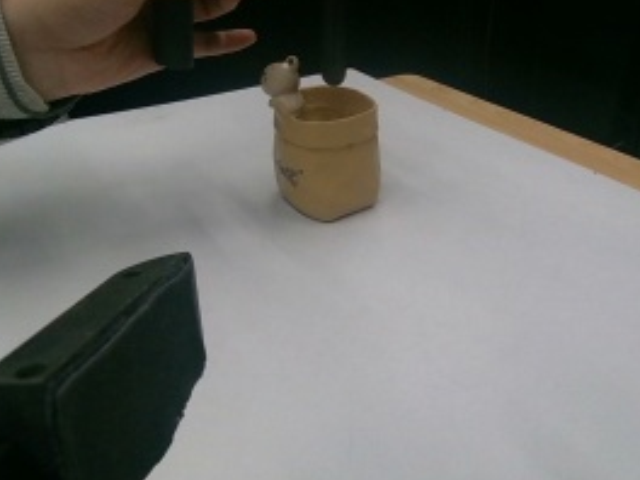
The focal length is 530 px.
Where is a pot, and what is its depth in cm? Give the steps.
Pixel: (326, 158)
Opposite edges: (275, 144), (376, 130)
Apparent size = √((376 - 275)² + (144 - 130)²) = 102 px
True size ≈ 7.2 cm
Distance from the camera = focal length × true size / apparent size = 530 × 7.2 / 102 = 37.4 cm
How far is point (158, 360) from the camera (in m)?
0.076
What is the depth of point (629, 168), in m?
0.501
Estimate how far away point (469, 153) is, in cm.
48.8
